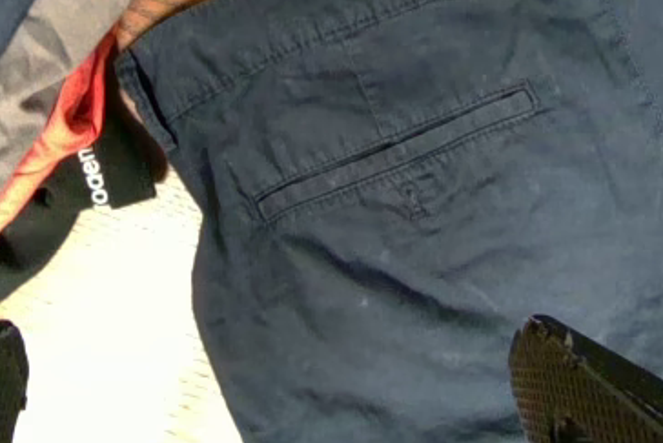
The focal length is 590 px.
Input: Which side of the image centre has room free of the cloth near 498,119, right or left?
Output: Left
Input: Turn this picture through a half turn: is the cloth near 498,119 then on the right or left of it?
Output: Left
